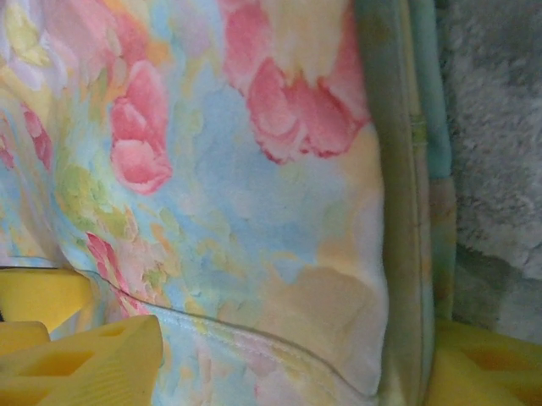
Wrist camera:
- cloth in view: yes
